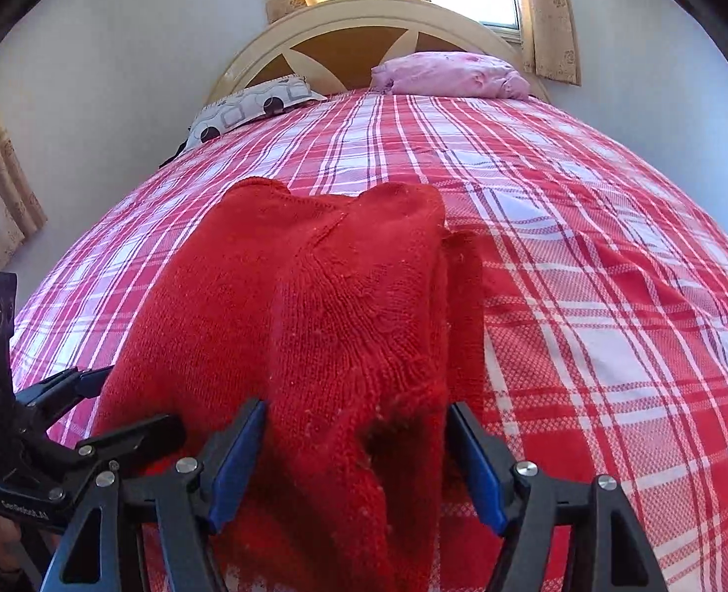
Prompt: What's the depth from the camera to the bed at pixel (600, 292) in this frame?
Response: About 17.1 cm

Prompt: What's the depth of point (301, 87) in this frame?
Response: About 101.1 cm

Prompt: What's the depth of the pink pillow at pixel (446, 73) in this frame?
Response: About 83.4 cm

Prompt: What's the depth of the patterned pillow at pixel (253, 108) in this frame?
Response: About 99.0 cm

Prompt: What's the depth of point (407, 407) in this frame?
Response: About 9.4 cm

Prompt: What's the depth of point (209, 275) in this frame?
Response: About 17.4 cm

